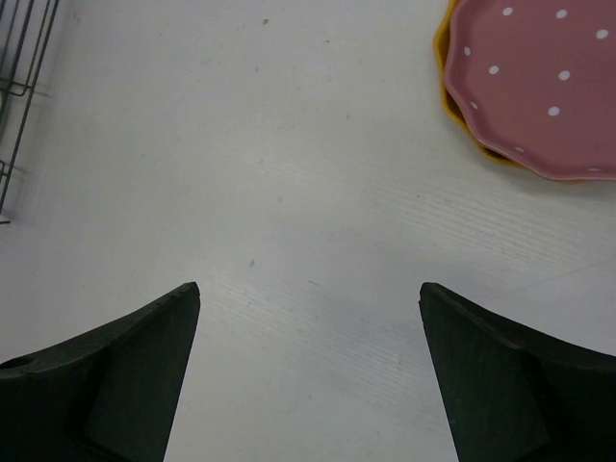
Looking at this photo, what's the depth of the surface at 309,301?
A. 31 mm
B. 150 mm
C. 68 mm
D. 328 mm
D.
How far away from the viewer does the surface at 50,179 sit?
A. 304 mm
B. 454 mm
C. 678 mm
B.
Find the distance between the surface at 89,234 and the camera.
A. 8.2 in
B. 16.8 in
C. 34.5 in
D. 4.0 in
B.
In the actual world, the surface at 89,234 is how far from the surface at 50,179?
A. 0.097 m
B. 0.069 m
A.
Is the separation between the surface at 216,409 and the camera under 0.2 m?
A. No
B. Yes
A.
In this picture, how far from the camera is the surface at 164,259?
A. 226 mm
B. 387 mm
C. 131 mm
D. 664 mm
B.
